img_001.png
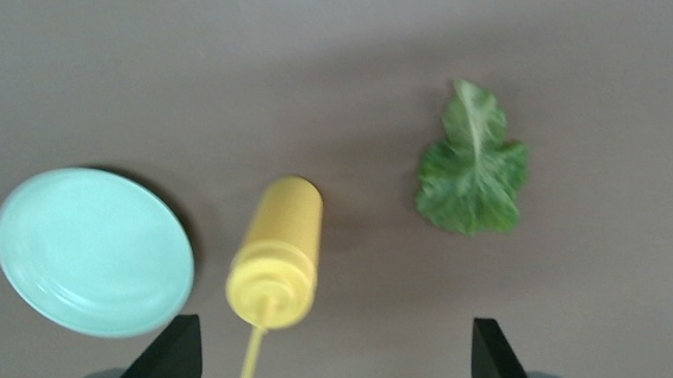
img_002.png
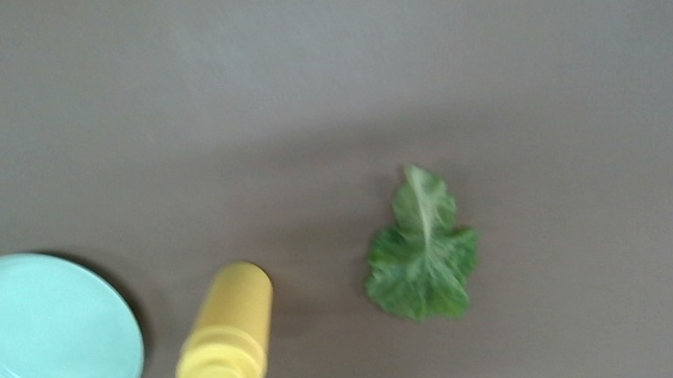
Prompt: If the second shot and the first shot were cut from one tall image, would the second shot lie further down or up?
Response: up

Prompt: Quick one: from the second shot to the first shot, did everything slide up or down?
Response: up

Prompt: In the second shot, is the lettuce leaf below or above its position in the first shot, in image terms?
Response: below

